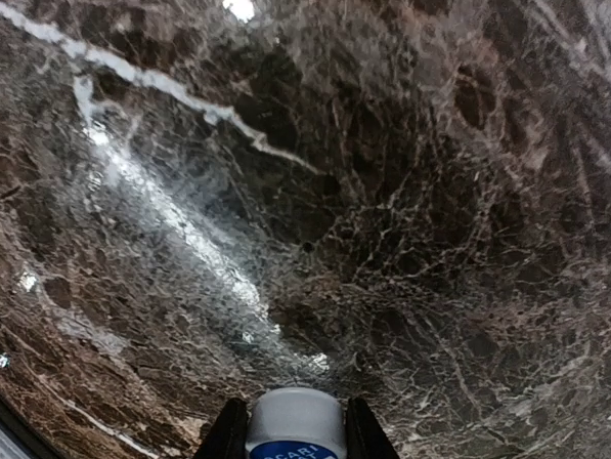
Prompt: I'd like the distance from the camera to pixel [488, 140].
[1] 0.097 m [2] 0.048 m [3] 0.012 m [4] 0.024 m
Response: 1

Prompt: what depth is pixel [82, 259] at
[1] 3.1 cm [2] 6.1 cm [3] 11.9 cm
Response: 3

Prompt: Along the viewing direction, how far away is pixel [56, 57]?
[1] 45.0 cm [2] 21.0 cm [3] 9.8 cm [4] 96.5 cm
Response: 3

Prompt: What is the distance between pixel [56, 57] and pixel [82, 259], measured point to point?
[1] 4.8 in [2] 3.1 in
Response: 2

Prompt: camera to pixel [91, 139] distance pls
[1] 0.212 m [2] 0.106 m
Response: 2

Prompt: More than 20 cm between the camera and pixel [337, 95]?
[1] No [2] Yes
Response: 1

